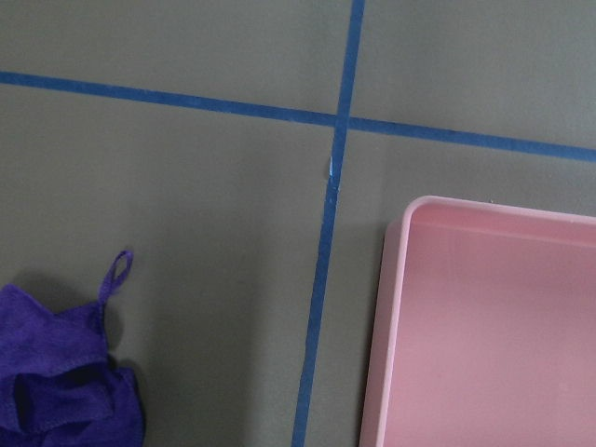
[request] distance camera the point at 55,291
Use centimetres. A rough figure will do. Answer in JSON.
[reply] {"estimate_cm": 35}
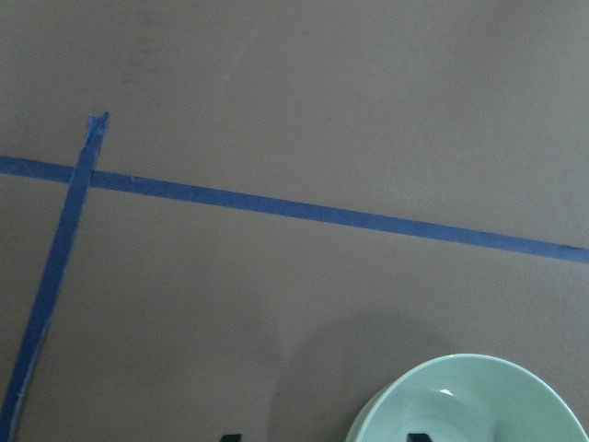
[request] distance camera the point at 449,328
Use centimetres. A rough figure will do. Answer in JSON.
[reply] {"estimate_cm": 25}
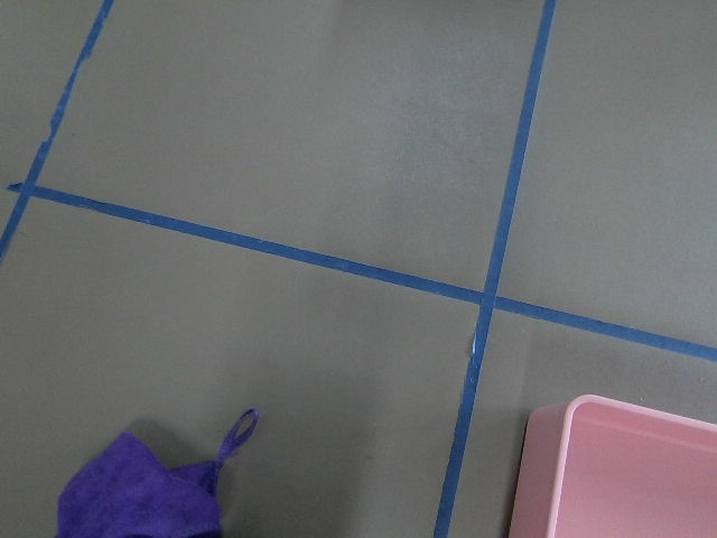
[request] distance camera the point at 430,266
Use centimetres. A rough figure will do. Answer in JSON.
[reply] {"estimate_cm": 42}
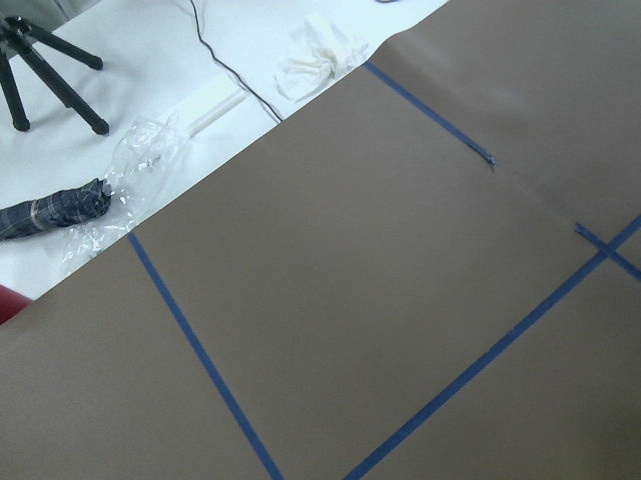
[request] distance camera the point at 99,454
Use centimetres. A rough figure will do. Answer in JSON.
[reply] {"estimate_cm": 49}
